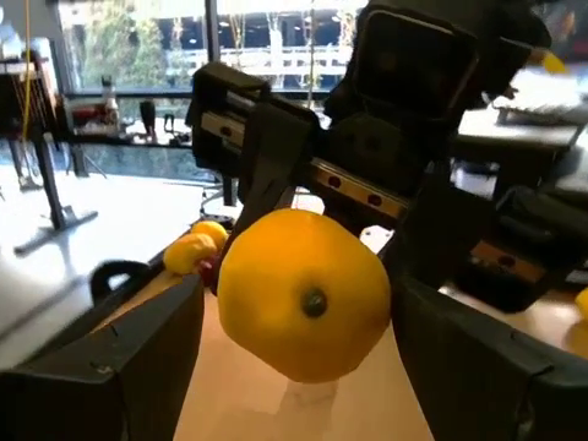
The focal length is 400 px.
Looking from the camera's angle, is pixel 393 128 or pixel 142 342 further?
pixel 393 128

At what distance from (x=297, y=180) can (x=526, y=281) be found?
0.106 meters

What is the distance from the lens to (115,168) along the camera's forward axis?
361.6 cm

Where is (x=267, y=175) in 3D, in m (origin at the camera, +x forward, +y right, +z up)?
(0.165, -0.011, 0.019)

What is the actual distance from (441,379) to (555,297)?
56.1cm

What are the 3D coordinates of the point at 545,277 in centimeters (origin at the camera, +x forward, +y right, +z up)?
(16.7, 10.1, -2.3)

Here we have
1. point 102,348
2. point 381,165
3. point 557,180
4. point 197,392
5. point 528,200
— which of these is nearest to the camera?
point 102,348

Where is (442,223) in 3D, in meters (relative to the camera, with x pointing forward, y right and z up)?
(0.153, 0.056, -0.001)

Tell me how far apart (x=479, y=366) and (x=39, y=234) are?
10.163 ft

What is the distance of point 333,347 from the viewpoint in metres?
0.101

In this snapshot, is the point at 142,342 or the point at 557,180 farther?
the point at 557,180

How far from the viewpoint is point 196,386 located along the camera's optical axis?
38.0 cm

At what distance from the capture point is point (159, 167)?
357.6 cm

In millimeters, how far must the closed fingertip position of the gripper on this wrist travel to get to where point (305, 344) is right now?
15

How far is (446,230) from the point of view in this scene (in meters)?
0.153

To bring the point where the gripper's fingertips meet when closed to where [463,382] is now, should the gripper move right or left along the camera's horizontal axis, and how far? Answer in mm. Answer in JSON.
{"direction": "right", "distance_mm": 30}

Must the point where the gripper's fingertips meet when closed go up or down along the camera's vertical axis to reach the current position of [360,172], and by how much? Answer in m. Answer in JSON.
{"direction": "up", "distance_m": 0.042}

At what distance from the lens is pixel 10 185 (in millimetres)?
3355

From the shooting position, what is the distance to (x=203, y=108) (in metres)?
0.192

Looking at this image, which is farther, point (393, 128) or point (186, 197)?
point (186, 197)

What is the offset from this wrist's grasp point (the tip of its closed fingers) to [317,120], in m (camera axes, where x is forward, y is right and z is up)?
(0.067, 0.008, 0.064)

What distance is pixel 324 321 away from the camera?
99mm

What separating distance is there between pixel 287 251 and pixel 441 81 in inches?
4.04

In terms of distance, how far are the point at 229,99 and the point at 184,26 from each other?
11.326 ft

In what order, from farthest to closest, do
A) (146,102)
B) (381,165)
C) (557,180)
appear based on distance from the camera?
1. (146,102)
2. (557,180)
3. (381,165)

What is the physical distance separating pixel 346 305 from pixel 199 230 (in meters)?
0.547

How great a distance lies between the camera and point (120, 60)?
3.299 m
